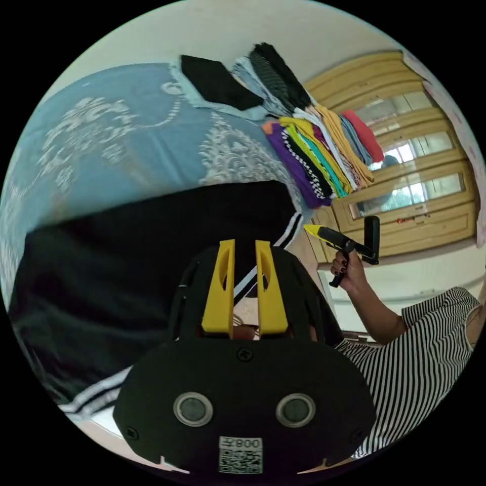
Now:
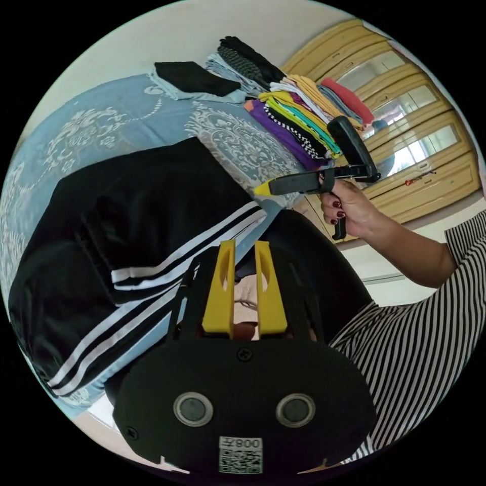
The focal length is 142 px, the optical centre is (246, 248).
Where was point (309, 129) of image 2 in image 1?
[321, 168]
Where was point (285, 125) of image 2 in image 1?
[298, 158]
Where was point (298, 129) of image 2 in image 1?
[310, 165]
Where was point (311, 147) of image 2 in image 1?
[318, 186]
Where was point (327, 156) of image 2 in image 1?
[331, 197]
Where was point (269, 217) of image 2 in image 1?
hidden
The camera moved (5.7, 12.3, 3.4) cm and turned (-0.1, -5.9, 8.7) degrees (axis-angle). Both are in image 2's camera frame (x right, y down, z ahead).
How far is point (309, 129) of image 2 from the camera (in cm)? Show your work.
Same point in image 1: (321, 168)
Lens distortion: too large to triangulate
Depth ≈ 49.8 cm
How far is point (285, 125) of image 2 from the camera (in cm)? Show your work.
Same point in image 1: (298, 158)
Lens distortion: too large to triangulate
Depth ≈ 54.0 cm
